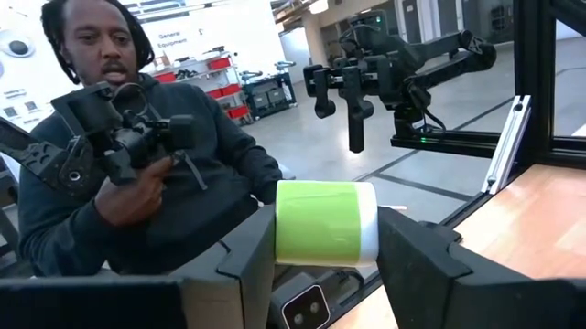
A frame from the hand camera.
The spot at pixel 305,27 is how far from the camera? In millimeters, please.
5280
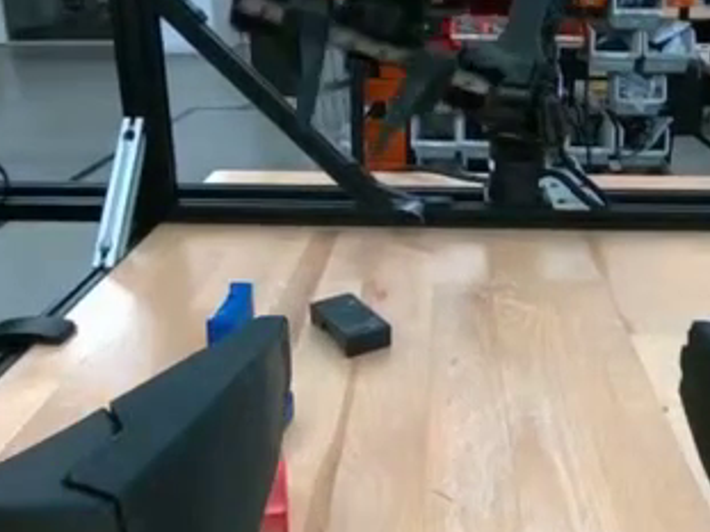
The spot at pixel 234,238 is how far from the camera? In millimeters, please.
714
